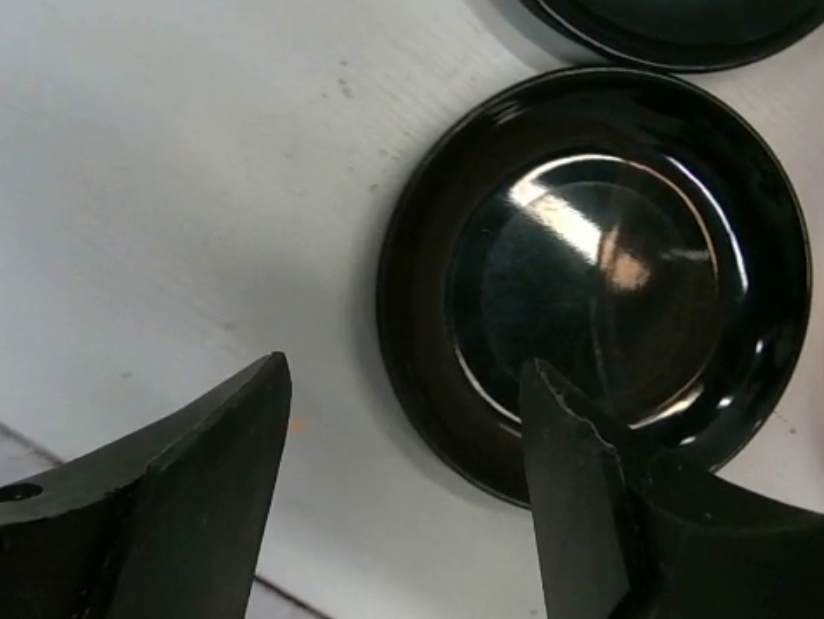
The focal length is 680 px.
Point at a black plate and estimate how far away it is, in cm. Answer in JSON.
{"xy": [602, 225], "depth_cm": 23.4}
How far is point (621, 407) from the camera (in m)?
0.24
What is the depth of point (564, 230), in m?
0.23
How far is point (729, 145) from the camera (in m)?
0.23
